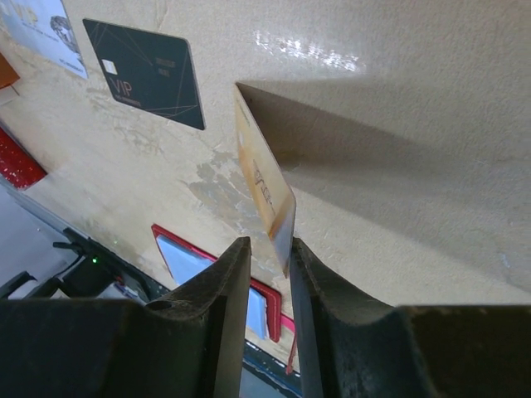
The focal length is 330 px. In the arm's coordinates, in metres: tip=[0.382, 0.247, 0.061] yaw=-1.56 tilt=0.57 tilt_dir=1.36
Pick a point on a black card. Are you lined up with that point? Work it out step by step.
Black card: pixel (146, 65)
Spot straight below the gripper: (315, 186)
Offset right in the picture ≈ -0.113 m
Offset up in the picture ≈ 0.044 m
Picture right, in the arm's axes = (cos(yaw), sin(yaw)) = (cos(-1.56), sin(-1.56)) = (0.011, -1.000)
Picture up, in the arm's axes = (-sin(yaw), cos(yaw)) = (1.000, 0.011)
Move = offset right · picture right + offset up · picture up = -0.113 · (0.011, -1.000) + 0.044 · (1.000, 0.011) = (0.043, 0.113) m
Goal = tip + move = (0.382, 0.247) + (0.043, 0.113) = (0.425, 0.360) m
Distance to move = √(0.043² + 0.113²) = 0.121 m
Lined up (within 0.02 m)? 0.121 ≥ 0.02, so no
